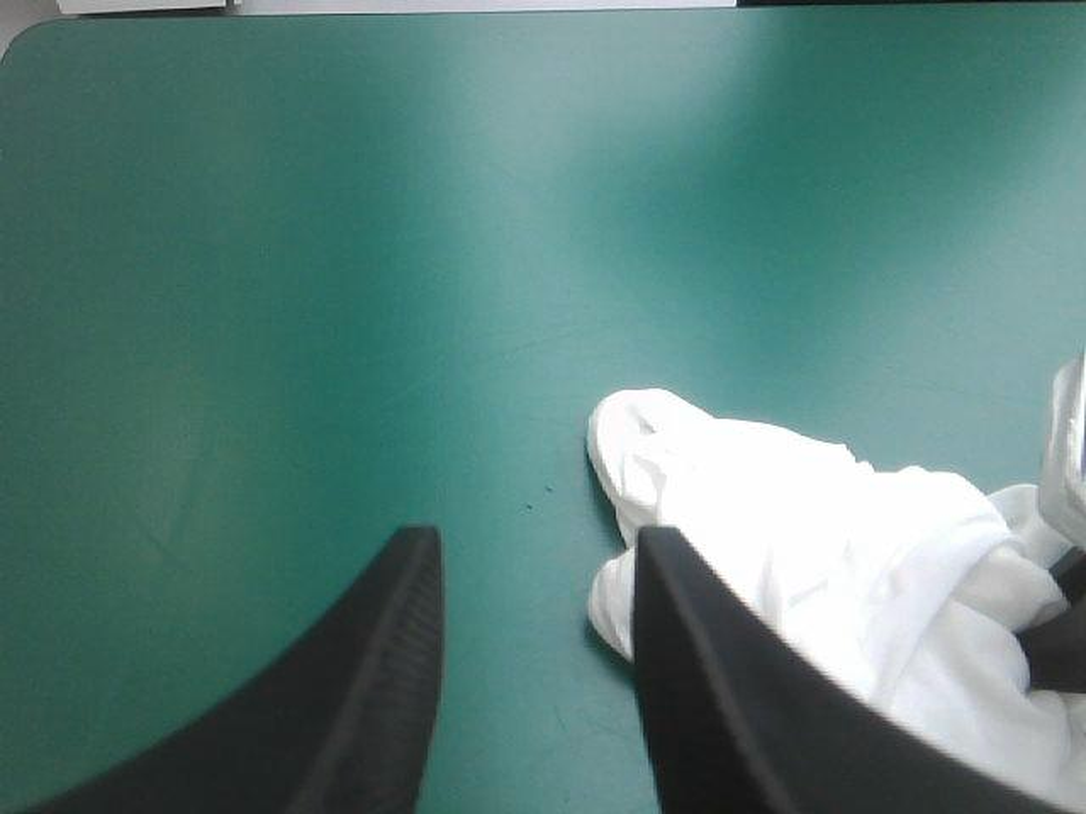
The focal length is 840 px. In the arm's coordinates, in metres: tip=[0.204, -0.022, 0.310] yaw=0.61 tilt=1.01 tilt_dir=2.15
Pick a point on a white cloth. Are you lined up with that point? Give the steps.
White cloth: at (793, 512)
Where the gripper would land if lowered vertically: below the image
Error right in the image ≈ 0.125 m
Error up in the image ≈ 0.128 m
Image right, in the arm's axes = (cos(yaw), sin(yaw)) = (cos(0.61), sin(0.61)) = (0.820, 0.573)
Image up, in the arm's axes = (-sin(yaw), cos(yaw)) = (-0.573, 0.820)
Move = error right × image right + error up × image up = 0.125 × (0.820, 0.573) + 0.128 × (-0.573, 0.820) = (0.029, 0.177) m
New position = tip + move = (0.204, -0.022) + (0.029, 0.177) = (0.233, 0.155) m
Length of the move = √(0.029² + 0.177²) = 0.179 m
Lined up (within 0.02 m)? 0.179 ≥ 0.02, so no
